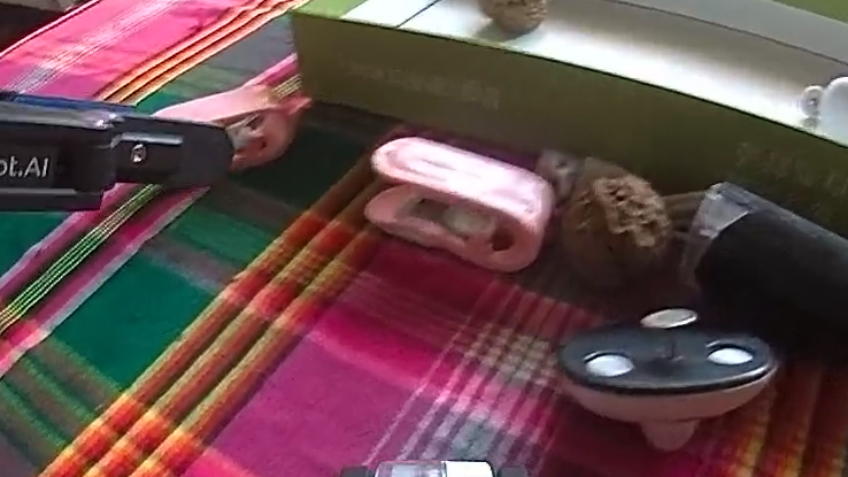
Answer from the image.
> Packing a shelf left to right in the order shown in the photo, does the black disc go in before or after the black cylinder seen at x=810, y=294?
before
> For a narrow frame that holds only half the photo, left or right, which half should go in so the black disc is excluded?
left
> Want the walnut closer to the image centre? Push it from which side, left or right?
right
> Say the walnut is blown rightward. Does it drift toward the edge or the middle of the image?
the edge
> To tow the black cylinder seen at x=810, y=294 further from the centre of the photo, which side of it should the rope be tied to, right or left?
right
